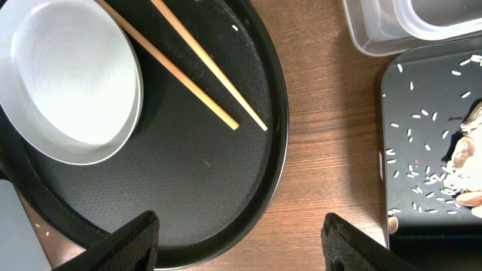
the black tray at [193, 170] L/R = left
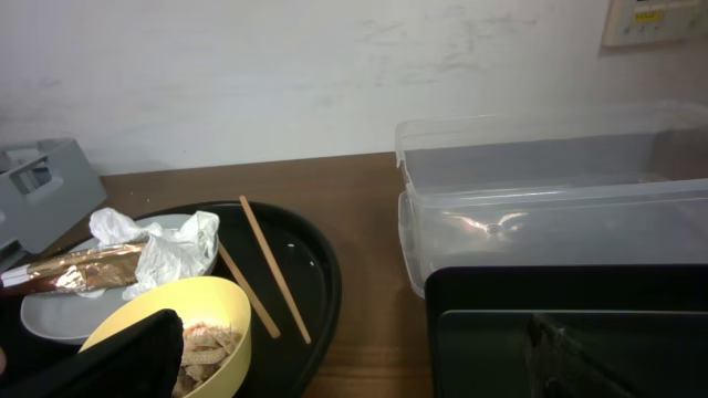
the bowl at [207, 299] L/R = left
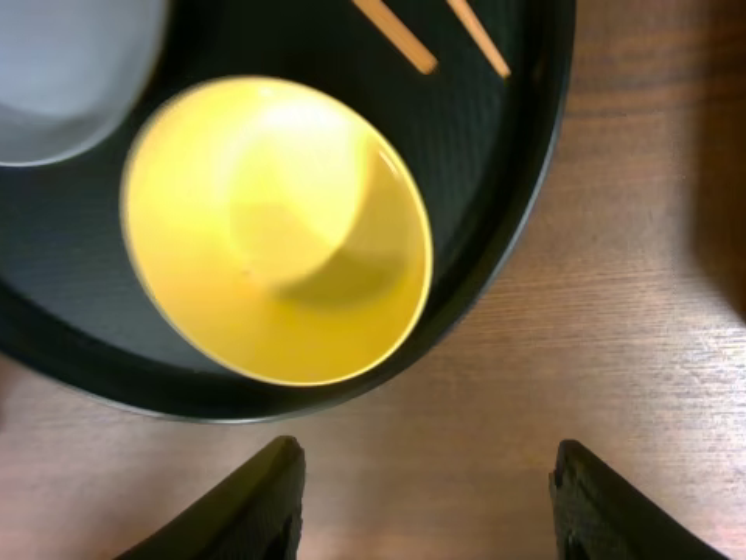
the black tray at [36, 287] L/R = left
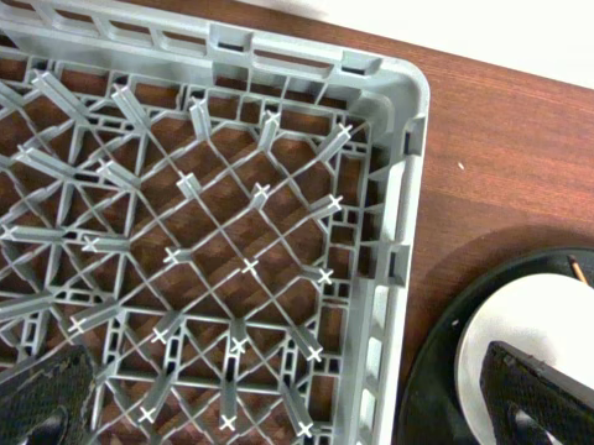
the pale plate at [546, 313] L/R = right
